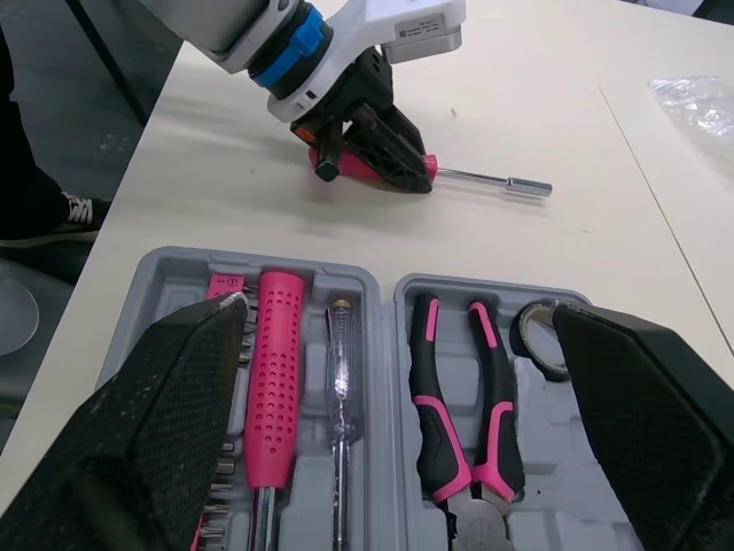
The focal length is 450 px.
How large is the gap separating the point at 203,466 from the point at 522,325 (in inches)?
8.12

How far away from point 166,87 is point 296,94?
0.468 ft

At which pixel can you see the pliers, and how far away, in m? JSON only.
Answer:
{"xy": [432, 396], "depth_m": 0.212}

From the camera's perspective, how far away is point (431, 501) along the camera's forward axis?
0.193m

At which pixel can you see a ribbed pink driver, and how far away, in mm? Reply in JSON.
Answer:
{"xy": [274, 367], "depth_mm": 203}

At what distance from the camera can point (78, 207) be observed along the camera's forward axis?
1.017m

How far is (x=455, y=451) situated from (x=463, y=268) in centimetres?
11.6

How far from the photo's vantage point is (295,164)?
299mm

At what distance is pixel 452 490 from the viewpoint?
0.622 feet

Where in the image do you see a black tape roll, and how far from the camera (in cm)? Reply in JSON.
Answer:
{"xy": [524, 341], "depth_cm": 24.3}

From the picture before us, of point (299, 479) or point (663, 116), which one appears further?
point (663, 116)

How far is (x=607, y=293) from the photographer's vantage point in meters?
0.292

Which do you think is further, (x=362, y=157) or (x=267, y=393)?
(x=362, y=157)

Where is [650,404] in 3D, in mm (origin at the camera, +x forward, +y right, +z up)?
(67, 42, -19)

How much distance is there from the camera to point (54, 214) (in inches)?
38.02

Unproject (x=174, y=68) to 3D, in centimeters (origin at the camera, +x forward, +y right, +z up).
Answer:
(33.9, -14.7, 16.0)

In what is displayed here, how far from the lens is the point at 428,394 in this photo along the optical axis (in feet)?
0.698

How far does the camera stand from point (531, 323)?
0.254 metres

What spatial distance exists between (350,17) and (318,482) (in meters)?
0.225

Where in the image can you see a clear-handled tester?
(341, 379)

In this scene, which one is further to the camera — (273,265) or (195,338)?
(273,265)
